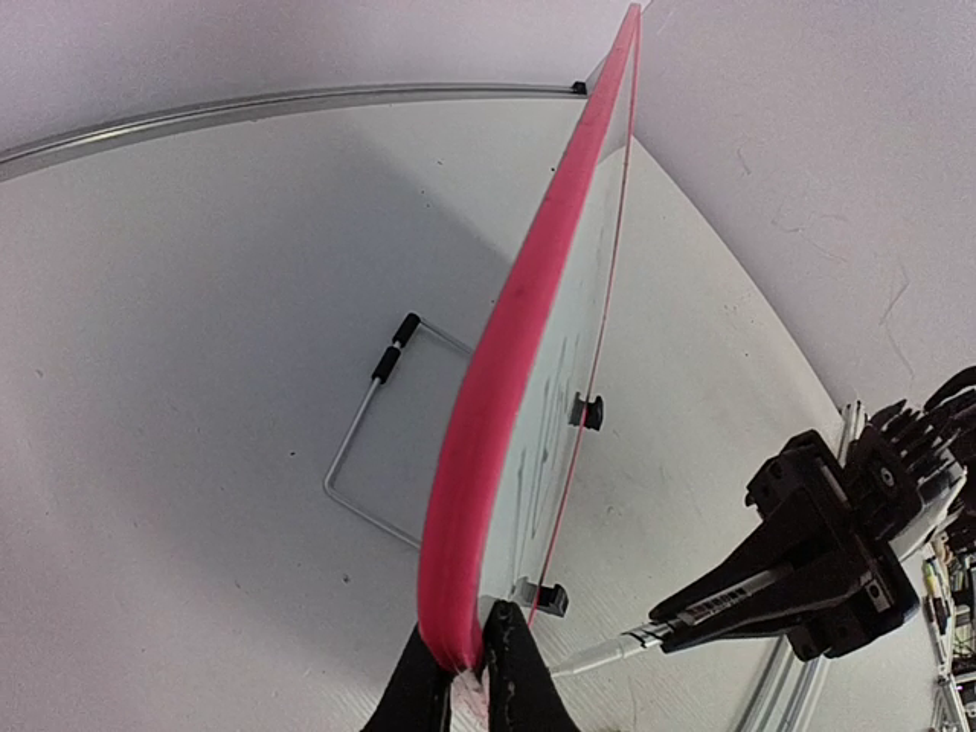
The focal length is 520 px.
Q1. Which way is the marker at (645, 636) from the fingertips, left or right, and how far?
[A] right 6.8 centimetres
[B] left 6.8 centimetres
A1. A

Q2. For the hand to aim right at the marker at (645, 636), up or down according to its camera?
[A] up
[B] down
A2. B

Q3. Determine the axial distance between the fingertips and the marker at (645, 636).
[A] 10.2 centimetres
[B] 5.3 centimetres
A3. B

